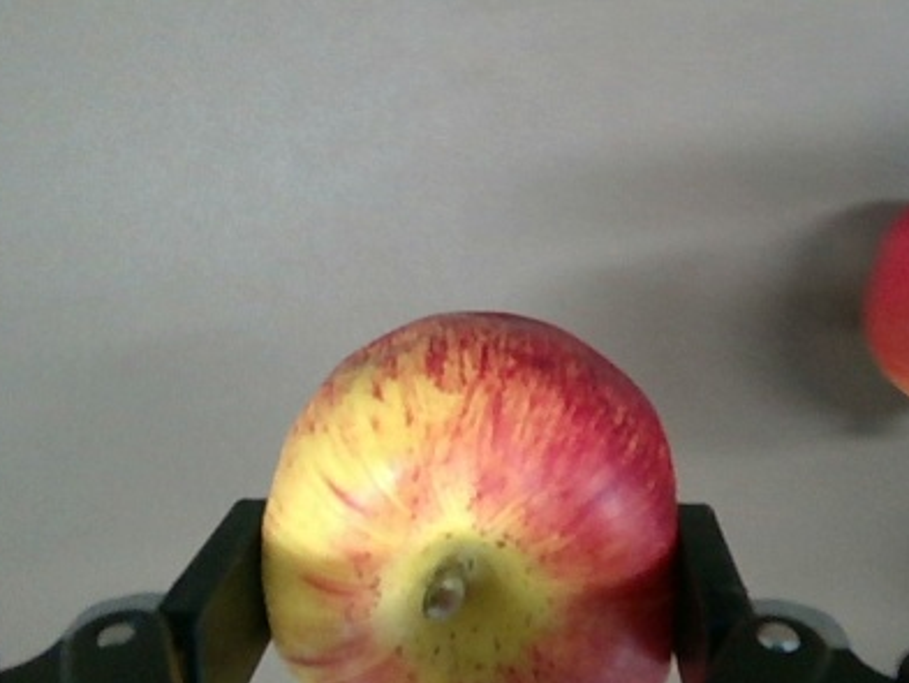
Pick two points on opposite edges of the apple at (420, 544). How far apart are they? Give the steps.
True span ≈ 6.4 cm
Edges: (264, 544), (674, 544)
Span in the image = 674 - 264 = 410 px
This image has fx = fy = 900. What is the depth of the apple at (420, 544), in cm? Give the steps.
Depth = focal length × true span / span in the image = 900 × 6.4 / 410 = 14.0 cm
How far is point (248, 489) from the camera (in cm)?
36.3
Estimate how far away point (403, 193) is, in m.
0.35
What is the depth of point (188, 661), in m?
0.12
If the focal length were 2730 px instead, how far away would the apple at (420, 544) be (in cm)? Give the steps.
Depth = focal length × true span / span in the image = 2730 × 6.4 / 410 = 42.6 cm
